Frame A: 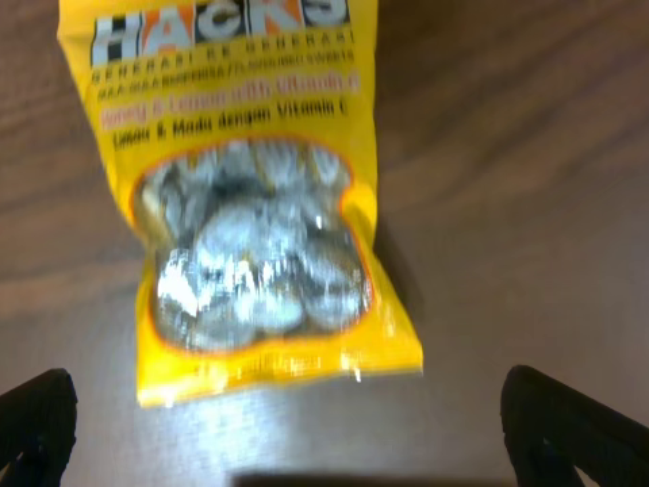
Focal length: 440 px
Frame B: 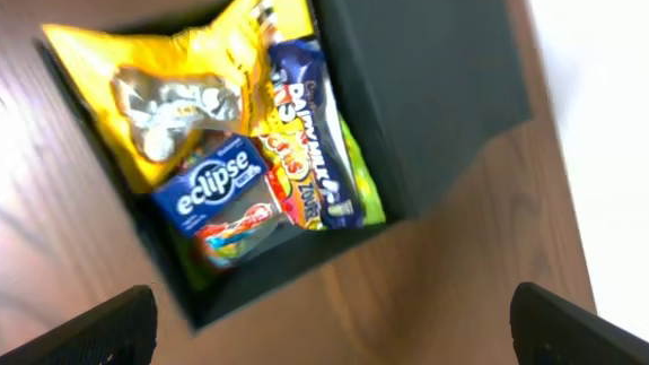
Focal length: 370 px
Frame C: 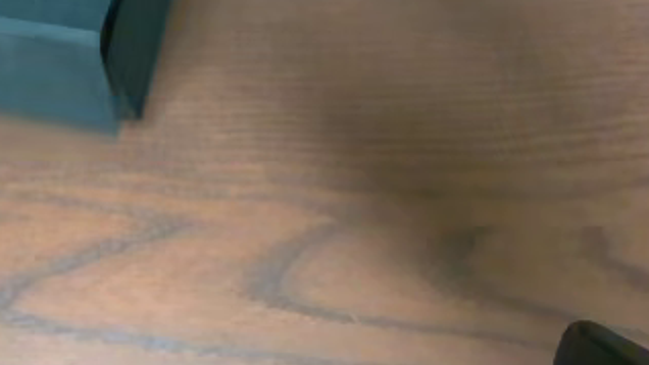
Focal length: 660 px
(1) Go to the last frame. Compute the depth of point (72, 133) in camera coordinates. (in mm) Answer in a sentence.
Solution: The camera is separated from point (72, 133) by 354 millimetres.
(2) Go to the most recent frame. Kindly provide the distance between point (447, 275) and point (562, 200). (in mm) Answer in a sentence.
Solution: The vector from point (447, 275) to point (562, 200) has a length of 74 millimetres.
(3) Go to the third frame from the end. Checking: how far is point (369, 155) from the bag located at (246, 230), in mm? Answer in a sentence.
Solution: The distance from point (369, 155) to the bag located at (246, 230) is 50 millimetres.
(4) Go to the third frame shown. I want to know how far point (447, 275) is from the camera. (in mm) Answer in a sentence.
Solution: From the lens, point (447, 275) is about 354 millimetres away.
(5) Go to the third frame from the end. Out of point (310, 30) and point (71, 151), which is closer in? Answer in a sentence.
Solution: Of point (71, 151) and point (310, 30), the one nearer the lens is point (310, 30).
